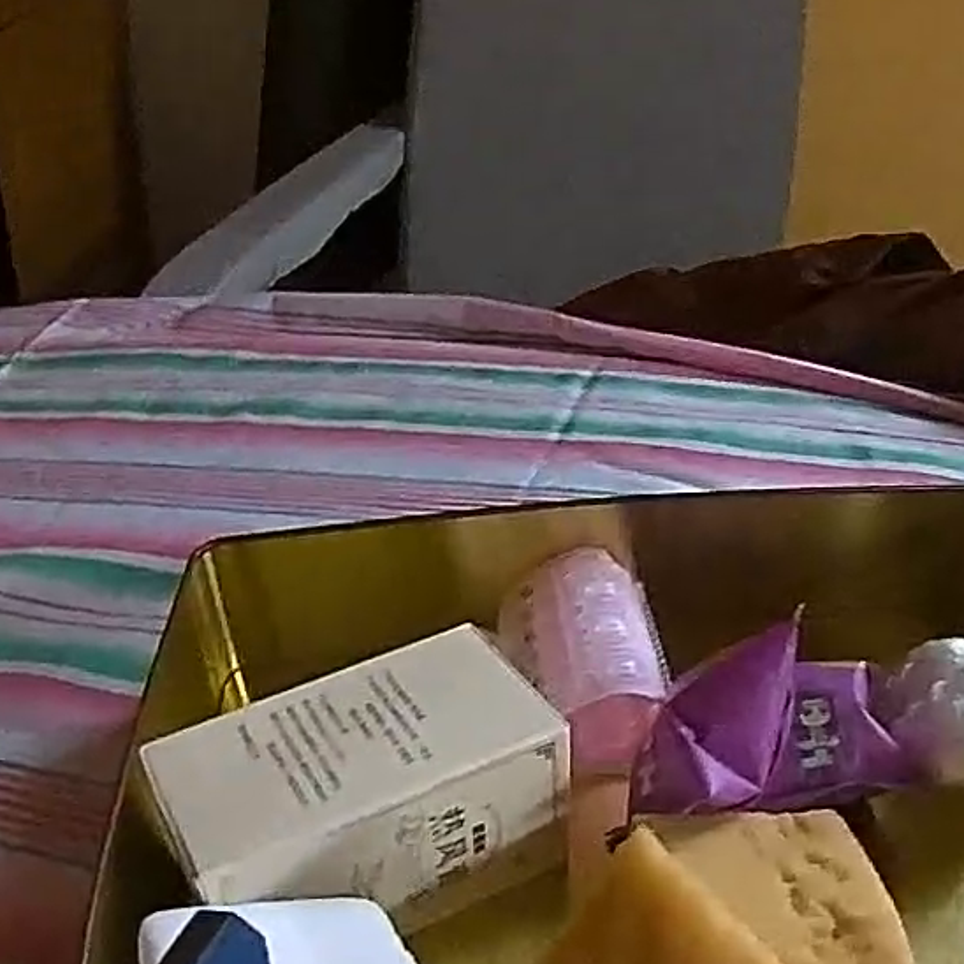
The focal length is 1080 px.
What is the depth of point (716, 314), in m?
0.707
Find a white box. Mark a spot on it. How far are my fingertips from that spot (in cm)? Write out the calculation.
Where the fingertips would meet: pixel (622, 911), depth ≈ 13.1 cm
White box: pixel (412, 781), depth ≈ 24.4 cm
Forward = object depth - fingertip depth = 24.4 - 13.1 = 11.3 cm
Right of the fingertips ≈ -4.9 cm
Down from the fingertips ≈ 0.0 cm
Total distance = √(forward² + right² + down²) = √(11.3² + (-4.9)² + 0.0²) = 12.3 cm
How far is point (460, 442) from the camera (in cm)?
47.1
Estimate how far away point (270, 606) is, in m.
0.337
